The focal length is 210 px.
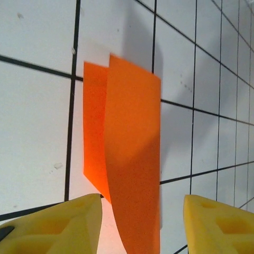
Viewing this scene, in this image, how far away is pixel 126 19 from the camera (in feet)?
0.69

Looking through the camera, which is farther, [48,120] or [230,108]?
[230,108]

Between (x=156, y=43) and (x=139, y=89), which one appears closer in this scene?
(x=139, y=89)

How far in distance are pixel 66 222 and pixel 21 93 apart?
0.10 meters

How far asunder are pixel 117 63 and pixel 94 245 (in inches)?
6.11

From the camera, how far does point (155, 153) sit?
0.23 meters

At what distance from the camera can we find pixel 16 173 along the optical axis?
14.1cm

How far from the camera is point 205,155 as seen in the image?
34.0 cm

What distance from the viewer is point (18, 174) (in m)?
0.14

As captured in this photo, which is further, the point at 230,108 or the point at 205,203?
the point at 230,108

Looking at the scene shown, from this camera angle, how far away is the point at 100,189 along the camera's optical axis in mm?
187

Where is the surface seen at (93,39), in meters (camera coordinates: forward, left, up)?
(0.183, 0.028, 0.076)

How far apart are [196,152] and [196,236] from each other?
255 millimetres

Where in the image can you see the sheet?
(129, 153)

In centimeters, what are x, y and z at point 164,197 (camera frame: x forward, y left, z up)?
(25.7, -4.7, -8.8)

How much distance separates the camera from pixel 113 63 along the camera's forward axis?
0.632 feet

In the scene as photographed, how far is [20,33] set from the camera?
14.3 centimetres

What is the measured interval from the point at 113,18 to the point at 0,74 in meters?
0.12
